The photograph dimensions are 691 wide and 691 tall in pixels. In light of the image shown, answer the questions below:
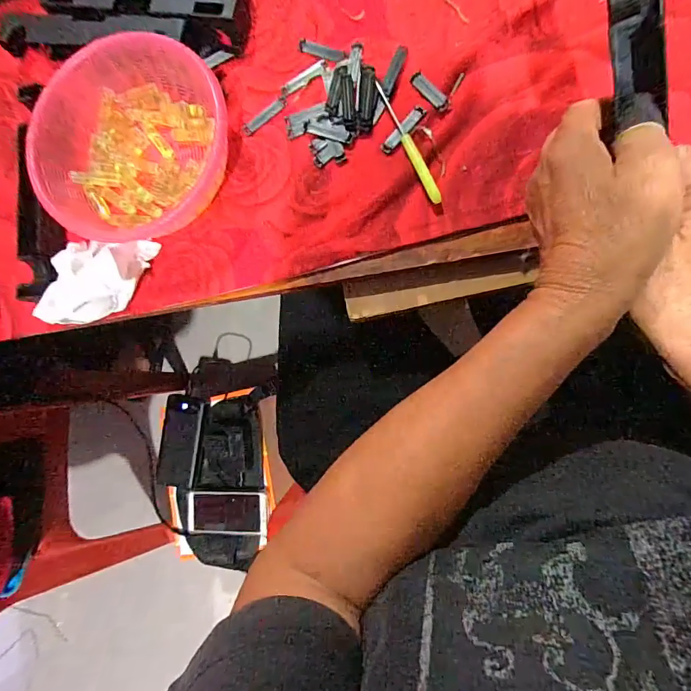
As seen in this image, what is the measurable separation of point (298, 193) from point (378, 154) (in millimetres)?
75

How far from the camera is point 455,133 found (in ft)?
1.12

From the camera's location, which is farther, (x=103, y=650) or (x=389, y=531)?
(x=103, y=650)

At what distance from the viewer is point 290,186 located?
0.36m

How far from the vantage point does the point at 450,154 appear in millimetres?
341

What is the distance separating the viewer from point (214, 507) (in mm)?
709

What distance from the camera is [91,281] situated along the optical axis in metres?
0.34

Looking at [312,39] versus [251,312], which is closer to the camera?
[312,39]

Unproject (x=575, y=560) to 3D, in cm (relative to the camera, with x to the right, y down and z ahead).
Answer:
(10.9, 10.2, 19.7)

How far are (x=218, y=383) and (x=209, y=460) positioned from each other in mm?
131

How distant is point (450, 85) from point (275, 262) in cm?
20.5

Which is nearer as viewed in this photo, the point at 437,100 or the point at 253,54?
the point at 437,100

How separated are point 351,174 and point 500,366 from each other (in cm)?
22.2

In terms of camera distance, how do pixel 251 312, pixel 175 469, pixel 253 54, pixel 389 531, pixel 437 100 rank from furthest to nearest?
pixel 251 312 → pixel 175 469 → pixel 253 54 → pixel 437 100 → pixel 389 531

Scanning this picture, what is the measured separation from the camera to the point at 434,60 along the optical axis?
34.6 cm

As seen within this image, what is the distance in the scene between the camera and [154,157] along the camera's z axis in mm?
374

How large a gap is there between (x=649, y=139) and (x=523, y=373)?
0.13 m

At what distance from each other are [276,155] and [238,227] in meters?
0.07

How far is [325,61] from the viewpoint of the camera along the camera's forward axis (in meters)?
0.36

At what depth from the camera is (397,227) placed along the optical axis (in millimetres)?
341

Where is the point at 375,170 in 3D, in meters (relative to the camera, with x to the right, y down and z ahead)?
(0.025, -0.147, 0.349)

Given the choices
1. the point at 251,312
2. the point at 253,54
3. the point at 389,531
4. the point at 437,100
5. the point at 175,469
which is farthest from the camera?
the point at 251,312

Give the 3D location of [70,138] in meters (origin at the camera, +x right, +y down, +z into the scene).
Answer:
(-0.240, -0.180, 0.363)
